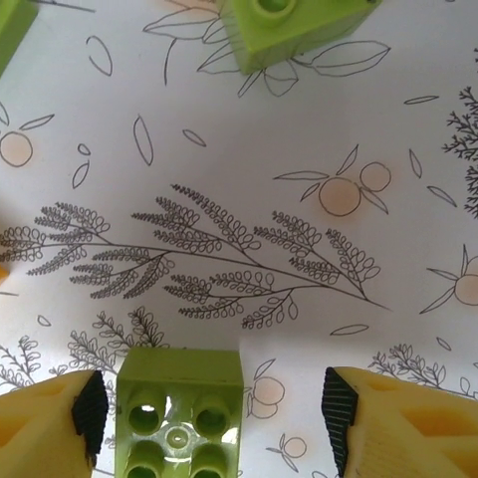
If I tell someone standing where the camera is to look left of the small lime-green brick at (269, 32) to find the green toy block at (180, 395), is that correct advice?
yes
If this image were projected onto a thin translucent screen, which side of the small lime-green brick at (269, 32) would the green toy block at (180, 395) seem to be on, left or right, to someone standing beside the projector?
left
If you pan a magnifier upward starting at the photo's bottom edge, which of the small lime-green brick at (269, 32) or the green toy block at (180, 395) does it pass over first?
the green toy block
